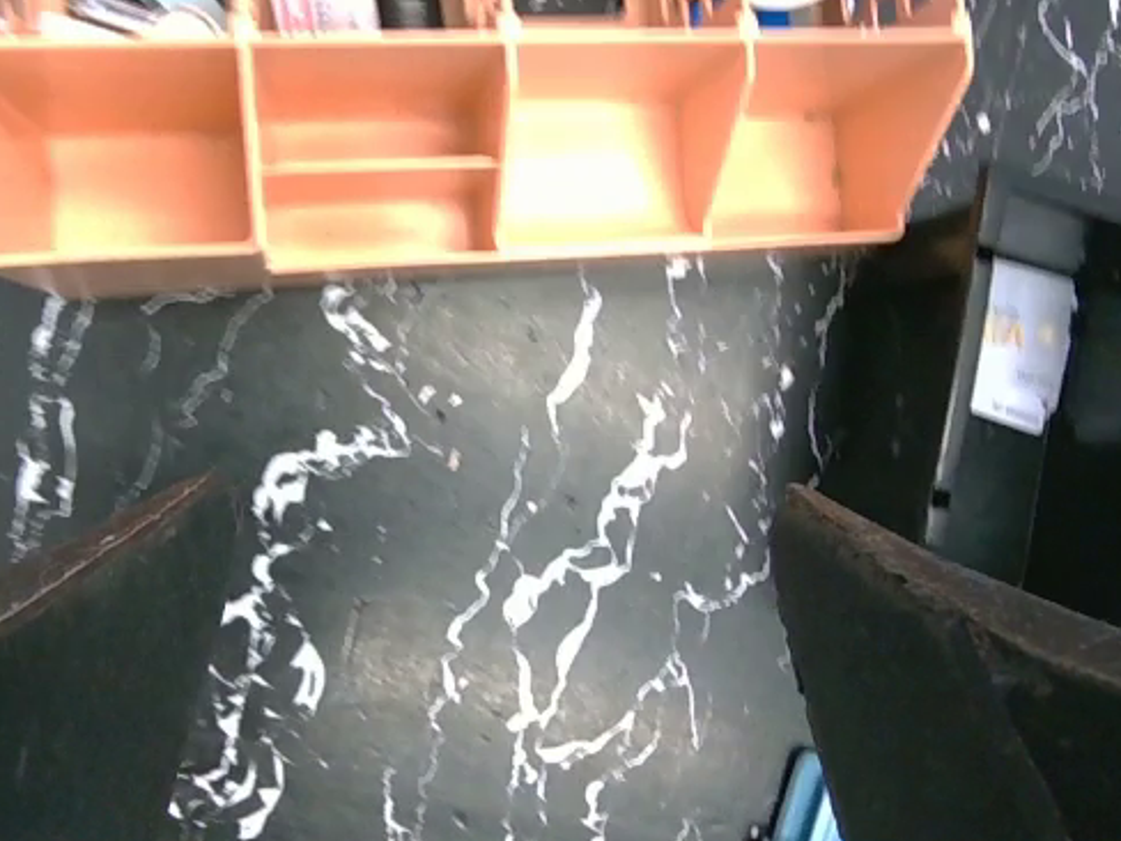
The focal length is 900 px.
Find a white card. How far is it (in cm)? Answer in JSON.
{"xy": [1030, 304], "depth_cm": 40.0}
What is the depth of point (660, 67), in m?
0.310
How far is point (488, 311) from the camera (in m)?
0.365
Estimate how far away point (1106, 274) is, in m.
0.392
